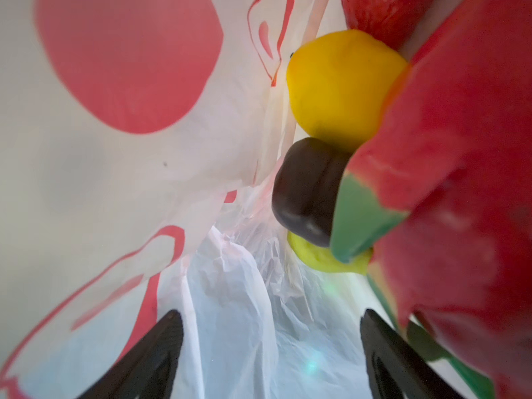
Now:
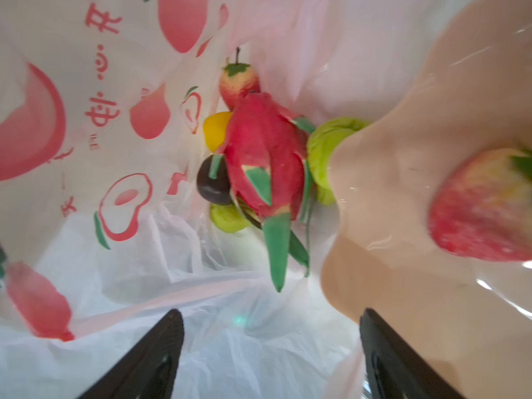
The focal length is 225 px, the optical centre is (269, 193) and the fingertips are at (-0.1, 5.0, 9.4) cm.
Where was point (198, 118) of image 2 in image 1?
[282, 49]
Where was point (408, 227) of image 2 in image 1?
out of view
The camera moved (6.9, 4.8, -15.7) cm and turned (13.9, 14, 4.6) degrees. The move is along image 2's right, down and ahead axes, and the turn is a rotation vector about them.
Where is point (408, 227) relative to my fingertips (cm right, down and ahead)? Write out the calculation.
In image 1: out of view, so can't triangulate
Depth by eye ~ 18.8 cm
Right of the camera ~ 11.6 cm
Down from the camera ~ 2.6 cm
From the fingertips = (right, down, depth) - fingertips = (11.6, 2.6, 18.8) - (-0.1, 5.0, 9.4) = (11.7, -2.4, 9.4) cm
Between the fingers? no
